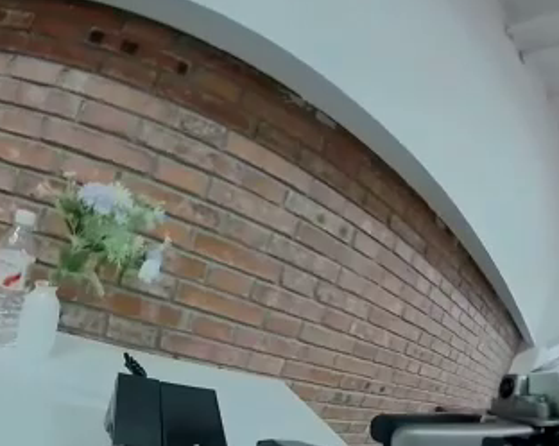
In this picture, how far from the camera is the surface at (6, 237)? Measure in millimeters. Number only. 287
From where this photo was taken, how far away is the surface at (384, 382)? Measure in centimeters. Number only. 93.6
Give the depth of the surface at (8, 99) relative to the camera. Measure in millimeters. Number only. 388
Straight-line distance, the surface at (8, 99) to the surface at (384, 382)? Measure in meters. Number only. 1.399
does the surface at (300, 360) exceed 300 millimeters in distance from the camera Yes.
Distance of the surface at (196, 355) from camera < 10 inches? No.
